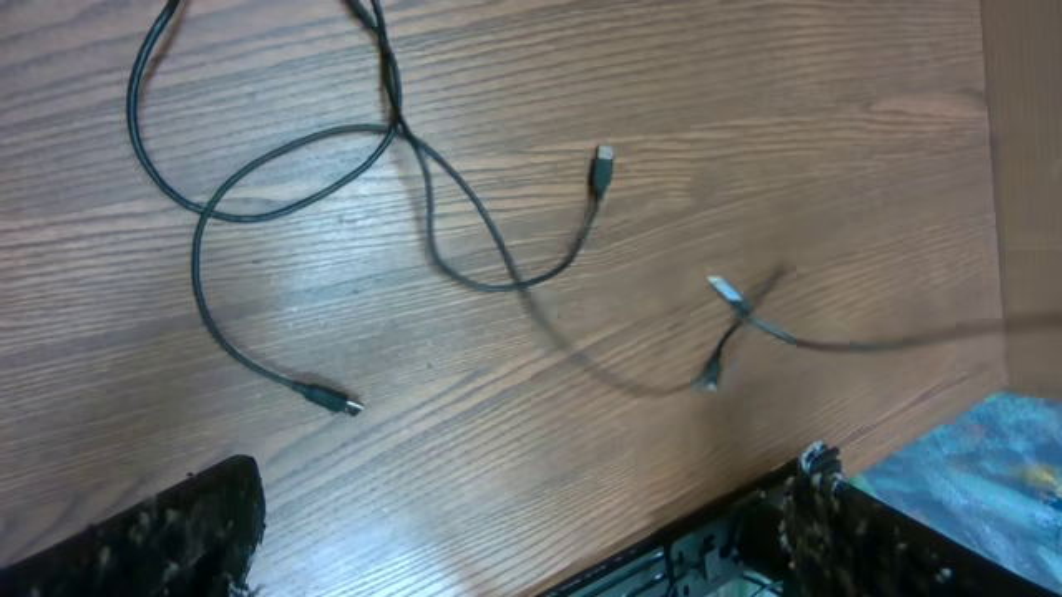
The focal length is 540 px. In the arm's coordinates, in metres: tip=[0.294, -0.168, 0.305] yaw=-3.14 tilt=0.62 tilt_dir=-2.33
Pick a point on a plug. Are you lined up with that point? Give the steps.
Plug: pixel (601, 165)
Going straight down, the gripper lands at: (331, 335)
Gap right in the image ≈ 0.218 m
Gap up in the image ≈ 0.142 m
Image right, in the arm's axes = (cos(yaw), sin(yaw)) = (cos(-3.14), sin(-3.14)) = (-1.000, -0.002)
Image up, in the arm's axes = (-sin(yaw), cos(yaw)) = (0.002, -1.000)
Move = gap right * image right + gap up * image up = 0.218 * (-1.000, -0.002) + 0.142 * (0.002, -1.000) = (-0.218, -0.142) m
Target = tip + move = (0.294, -0.168) + (-0.218, -0.142) = (0.076, -0.310) m
Distance to move = sqrt((-0.218)^2 + (-0.142)^2) = 0.260 m
Lined up (within 0.02 m)? 0.260 >= 0.02, so no
